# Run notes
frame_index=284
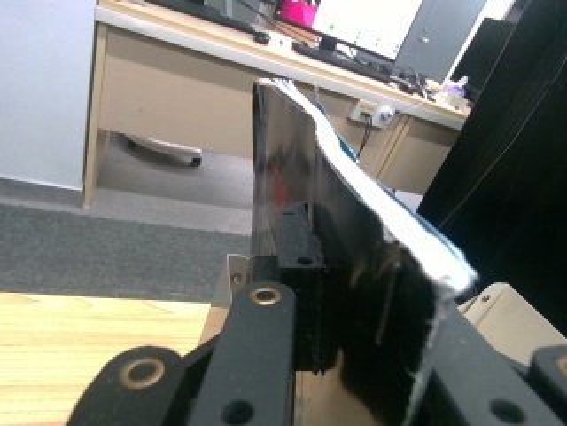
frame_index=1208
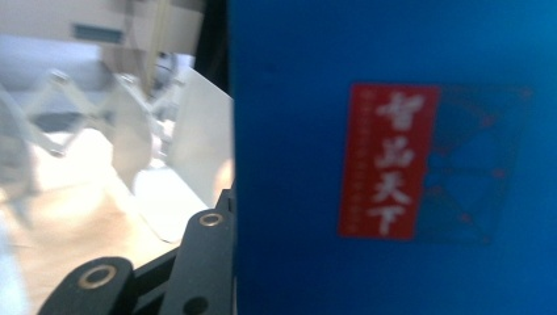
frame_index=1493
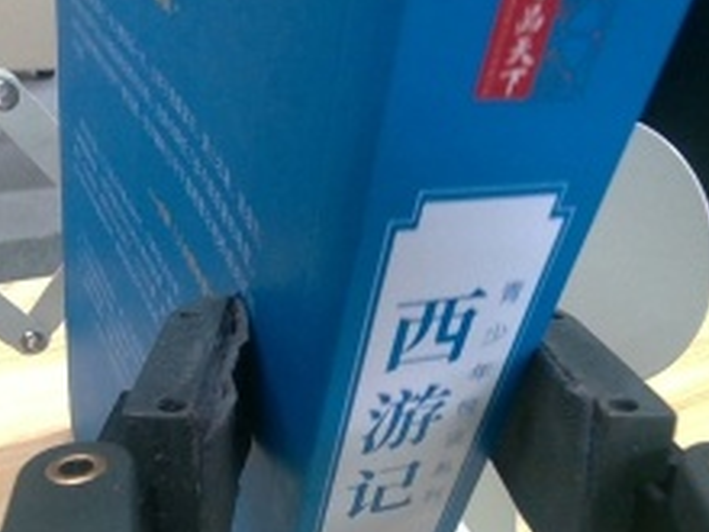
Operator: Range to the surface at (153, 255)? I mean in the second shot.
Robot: Looks like 1.1 feet.
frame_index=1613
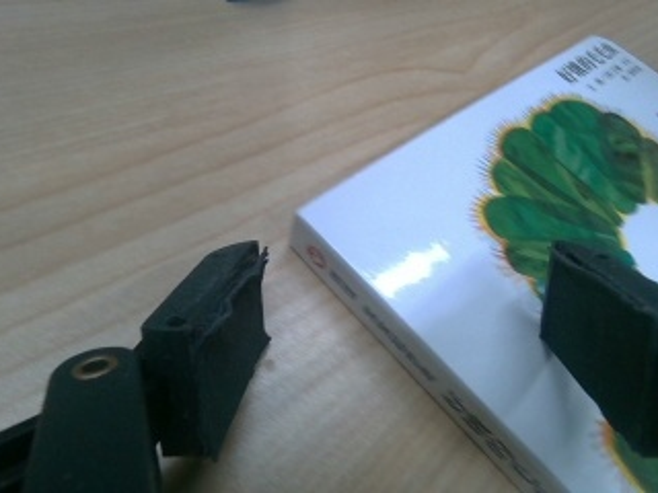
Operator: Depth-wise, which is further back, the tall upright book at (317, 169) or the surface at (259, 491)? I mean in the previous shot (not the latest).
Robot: Probably the surface at (259, 491).
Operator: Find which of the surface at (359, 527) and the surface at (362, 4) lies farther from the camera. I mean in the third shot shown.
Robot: The surface at (359, 527) is deeper.
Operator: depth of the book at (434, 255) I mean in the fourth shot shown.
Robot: It's about 0.4 feet away.
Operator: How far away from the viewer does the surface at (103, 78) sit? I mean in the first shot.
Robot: Somewhere near 4.2 feet.
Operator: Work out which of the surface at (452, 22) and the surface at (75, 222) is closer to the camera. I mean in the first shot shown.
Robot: The surface at (75, 222).
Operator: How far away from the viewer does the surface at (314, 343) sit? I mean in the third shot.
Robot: 0.2 feet.
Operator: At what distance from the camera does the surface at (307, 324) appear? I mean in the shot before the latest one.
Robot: Maybe 0.2 feet.
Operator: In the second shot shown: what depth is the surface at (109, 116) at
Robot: It's about 1.2 feet away.
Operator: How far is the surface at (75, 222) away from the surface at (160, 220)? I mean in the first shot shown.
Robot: Somewhere around 1.0 feet.
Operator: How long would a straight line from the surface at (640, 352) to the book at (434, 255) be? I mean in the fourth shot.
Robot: Approximately 0.2 feet.
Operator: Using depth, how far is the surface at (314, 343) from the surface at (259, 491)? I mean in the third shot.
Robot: They're about 0.1 feet apart.
